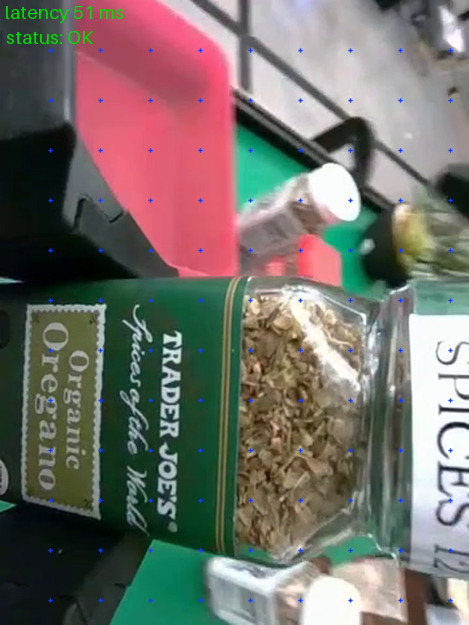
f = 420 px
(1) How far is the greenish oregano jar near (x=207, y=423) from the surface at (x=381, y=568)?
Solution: 35.2 cm
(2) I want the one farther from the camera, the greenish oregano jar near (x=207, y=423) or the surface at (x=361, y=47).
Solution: the surface at (x=361, y=47)
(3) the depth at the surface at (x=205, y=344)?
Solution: 6.0 cm
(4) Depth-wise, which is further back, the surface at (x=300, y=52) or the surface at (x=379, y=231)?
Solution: the surface at (x=300, y=52)
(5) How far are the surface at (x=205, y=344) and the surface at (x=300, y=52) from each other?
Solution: 268.5 cm
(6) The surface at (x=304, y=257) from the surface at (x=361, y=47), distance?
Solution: 314.4 cm
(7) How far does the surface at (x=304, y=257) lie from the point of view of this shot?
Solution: 34.2 cm
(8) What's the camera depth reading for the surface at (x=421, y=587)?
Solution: 30.6 cm
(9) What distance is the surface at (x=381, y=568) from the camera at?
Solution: 32.7 cm
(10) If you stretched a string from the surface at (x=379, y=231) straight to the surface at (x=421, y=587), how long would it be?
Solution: 39.3 cm
